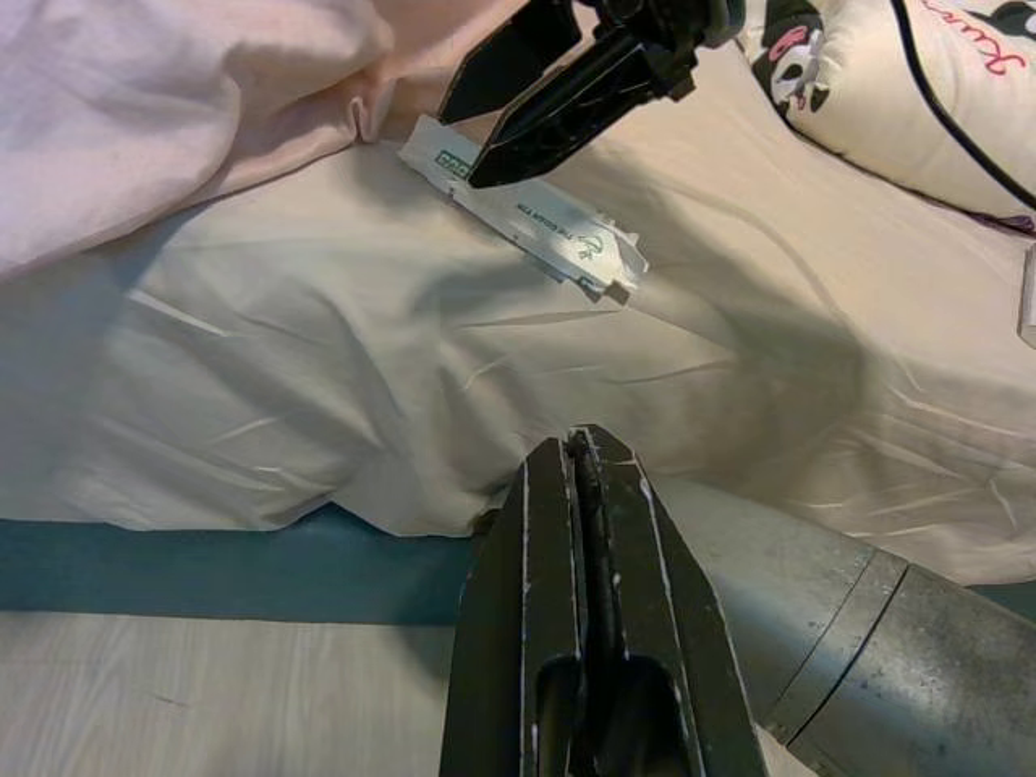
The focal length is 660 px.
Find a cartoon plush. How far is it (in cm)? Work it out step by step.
Position in the image: (785, 68)
Edges: (755, 60), (818, 55)
Span in pixels = sqrt((818 - 755)**2 + (60 - 55)**2) = 63 px
Physical span ~ 6.3 cm
Depth = focal length * physical span / span in pixels = 660 * 6.3 / 63 = 66.0 cm
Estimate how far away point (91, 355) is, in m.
0.331
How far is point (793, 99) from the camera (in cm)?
60.7
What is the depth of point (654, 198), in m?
0.430
